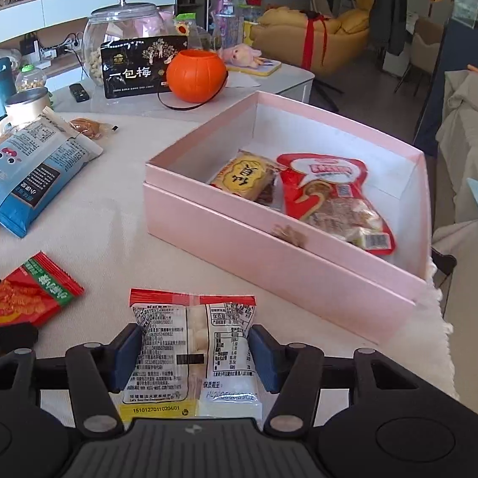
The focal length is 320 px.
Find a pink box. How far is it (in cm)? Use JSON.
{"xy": [278, 262], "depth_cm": 18.9}
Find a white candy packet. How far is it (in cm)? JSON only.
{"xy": [194, 351], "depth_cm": 12.2}
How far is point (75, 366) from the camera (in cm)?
7.9
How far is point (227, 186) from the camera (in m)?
0.26
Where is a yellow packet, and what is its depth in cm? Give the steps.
Pixel: (246, 177)
Edge pixels: (222, 168), (272, 183)
Apparent span = √((272 − 222)² + (183 − 168)²) = 52 px
True span ≈ 4.6 cm
Distance from the camera = focal length × true span / apparent span = 320 × 4.6 / 52 = 28.3 cm
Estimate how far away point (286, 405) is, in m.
0.06
